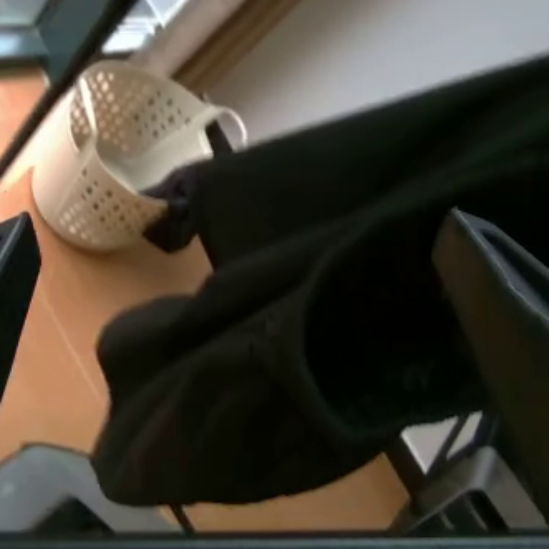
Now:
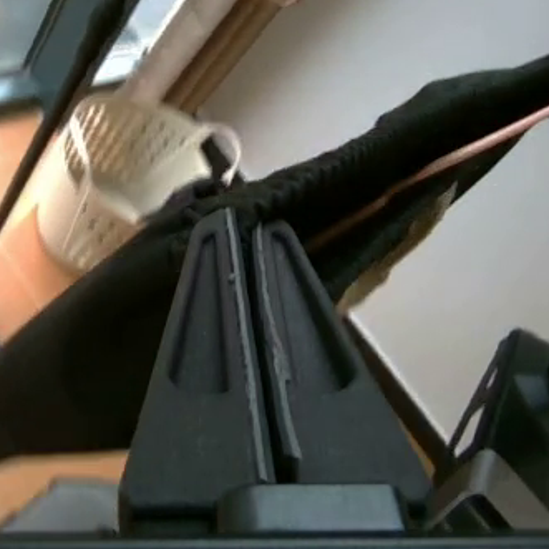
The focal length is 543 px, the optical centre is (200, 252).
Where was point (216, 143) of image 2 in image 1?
[221, 127]
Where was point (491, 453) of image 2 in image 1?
[492, 451]
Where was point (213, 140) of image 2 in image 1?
[218, 123]
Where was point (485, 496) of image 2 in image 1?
[483, 491]
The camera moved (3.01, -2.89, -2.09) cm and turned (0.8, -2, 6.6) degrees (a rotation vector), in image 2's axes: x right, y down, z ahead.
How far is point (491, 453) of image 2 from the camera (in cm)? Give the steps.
Same point in image 1: (492, 451)
Lens distortion: small
Without the rotation = (492, 451) rotated by (-0.8, 2, -6.6) degrees = (541, 427)
Parallax in x = 541 − 491 = 50 px
Pixels from centre = 541 − 200 = 341 px
Depth = (focal length × move right − pixels from centre × move ahead) ÷ parallax = (543 × 3.01 − 341 × (-2.09)) ÷ 50 = (1634.43 − (-712.69)) ÷ 50 = 2347.12 ÷ 50 = 46.9 cm
